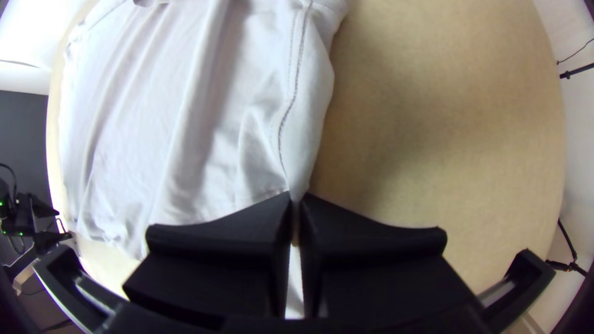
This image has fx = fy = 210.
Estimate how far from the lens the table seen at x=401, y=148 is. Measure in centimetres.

approx. 12.8 centimetres

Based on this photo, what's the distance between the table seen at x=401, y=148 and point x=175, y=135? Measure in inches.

approx. 6.5 inches

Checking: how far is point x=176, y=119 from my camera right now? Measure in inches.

approx. 6.4 inches

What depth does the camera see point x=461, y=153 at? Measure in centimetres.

approx. 11.8 centimetres

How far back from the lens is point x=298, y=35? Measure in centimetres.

approx. 12.1 centimetres

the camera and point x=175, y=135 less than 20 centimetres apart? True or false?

true

